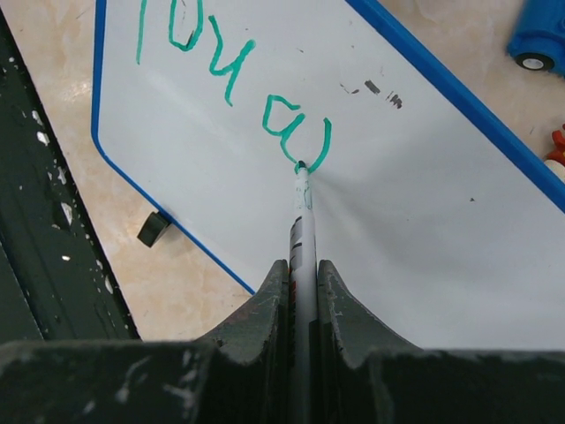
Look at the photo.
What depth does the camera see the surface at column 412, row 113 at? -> About 134 millimetres
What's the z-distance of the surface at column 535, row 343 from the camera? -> About 164 millimetres
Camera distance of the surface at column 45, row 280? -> About 320 millimetres
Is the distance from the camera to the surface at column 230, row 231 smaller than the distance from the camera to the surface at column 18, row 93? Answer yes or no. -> Yes
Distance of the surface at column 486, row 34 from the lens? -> About 295 millimetres
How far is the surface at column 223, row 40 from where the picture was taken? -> About 165 millimetres
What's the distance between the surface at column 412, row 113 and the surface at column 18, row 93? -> About 315 millimetres
